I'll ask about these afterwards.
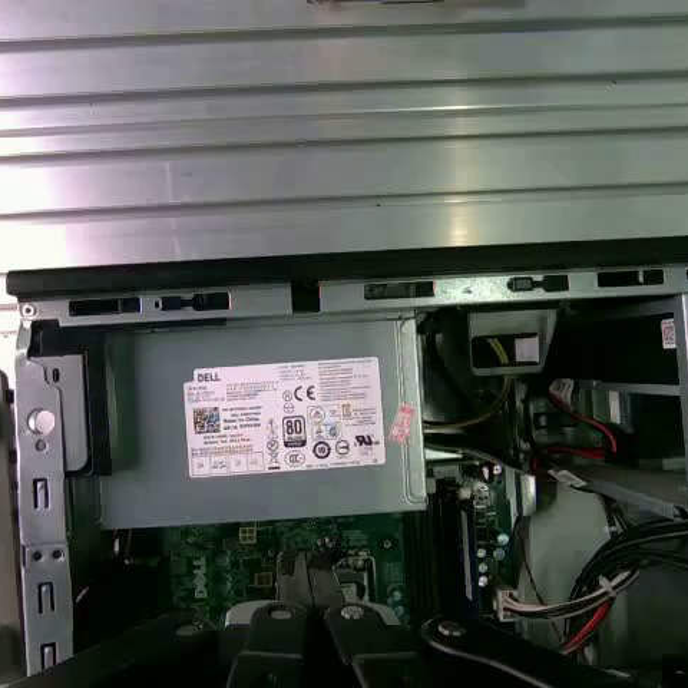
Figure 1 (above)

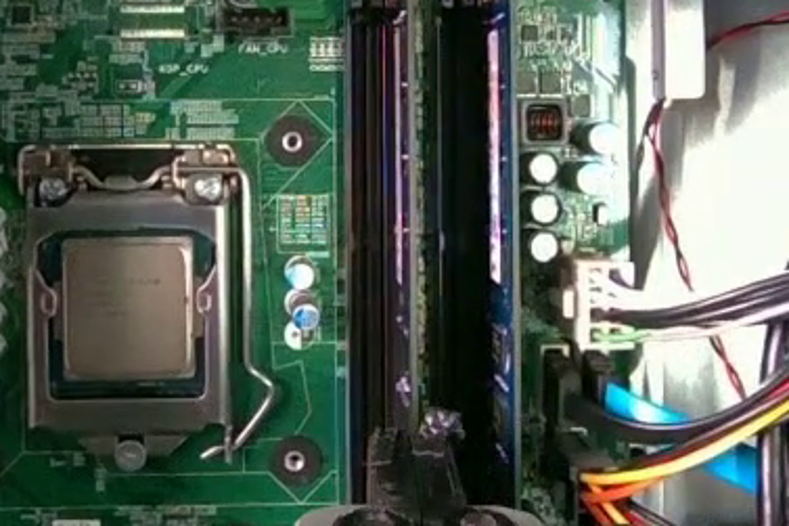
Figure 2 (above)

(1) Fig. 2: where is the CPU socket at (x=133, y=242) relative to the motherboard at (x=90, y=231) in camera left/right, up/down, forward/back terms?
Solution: 0.010 metres right; 0.002 metres down; 0.000 metres forward
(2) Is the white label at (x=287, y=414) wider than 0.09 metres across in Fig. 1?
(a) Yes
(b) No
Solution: b
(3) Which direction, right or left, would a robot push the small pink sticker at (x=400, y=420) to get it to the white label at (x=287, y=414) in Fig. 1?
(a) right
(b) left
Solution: b
